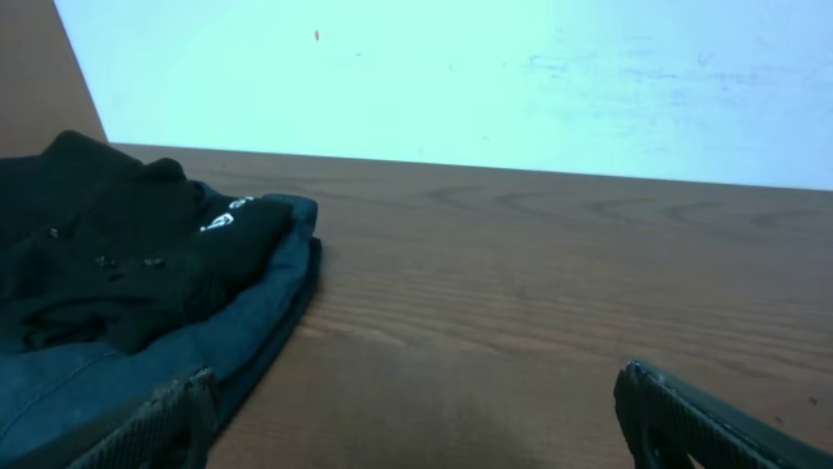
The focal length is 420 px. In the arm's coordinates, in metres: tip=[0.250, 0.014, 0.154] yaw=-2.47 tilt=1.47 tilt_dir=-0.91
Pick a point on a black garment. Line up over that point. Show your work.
Black garment: at (132, 255)
Going straight down, the gripper lands: below the picture
Offset right in the picture ≈ -0.176 m
Offset up in the picture ≈ 0.153 m
Picture right, in the arm's axes = (cos(yaw), sin(yaw)) = (cos(-2.47), sin(-2.47)) = (-0.783, -0.622)
Picture up, in the arm's axes = (-sin(yaw), cos(yaw)) = (0.622, -0.783)
Move = offset right × picture right + offset up × picture up = -0.176 × (-0.783, -0.622) + 0.153 × (0.622, -0.783) = (0.233, -0.010) m
New position = tip + move = (0.250, 0.014) + (0.233, -0.010) = (0.483, 0.004) m
Length of the move = √(0.233² + (-0.010)²) = 0.233 m
Lined up to begin with (within 0.02 m)? 0.233 ≥ 0.02, so no
